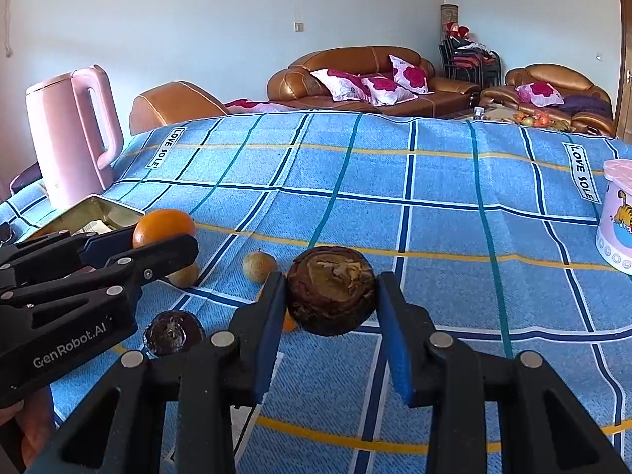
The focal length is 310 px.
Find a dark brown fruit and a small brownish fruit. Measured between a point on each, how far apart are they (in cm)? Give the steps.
Dark brown fruit: at (330, 289), depth ≈ 10.9 cm
Small brownish fruit: at (259, 267), depth ≈ 22.1 cm
Gap across the image ≈ 5.5 cm
Depth gap = 22.1 - 10.9 = 11.2 cm
Total distance = √(gap across the image² + depth gap²) = √(5.5² + 11.2²) = 12.5 cm
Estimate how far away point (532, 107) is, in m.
2.40
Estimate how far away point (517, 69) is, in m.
2.94
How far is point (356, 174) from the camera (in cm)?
35.2
